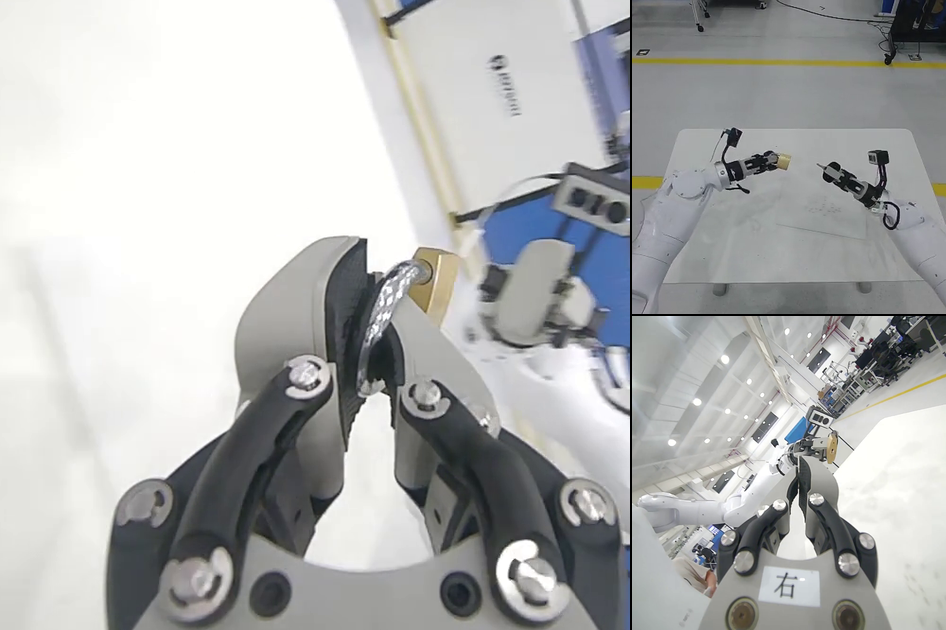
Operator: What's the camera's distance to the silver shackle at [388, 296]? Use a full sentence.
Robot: The estimated depth of the silver shackle at [388, 296] from the camera is 12 cm.
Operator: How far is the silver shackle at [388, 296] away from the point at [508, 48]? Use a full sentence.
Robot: Going straight from the silver shackle at [388, 296] to the point at [508, 48] covers 302 cm.
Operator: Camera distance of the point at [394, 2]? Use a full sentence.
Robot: The point at [394, 2] appears at a camera distance of 265 cm.
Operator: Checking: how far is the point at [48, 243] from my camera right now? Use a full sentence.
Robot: The depth of the point at [48, 243] is 25 cm.
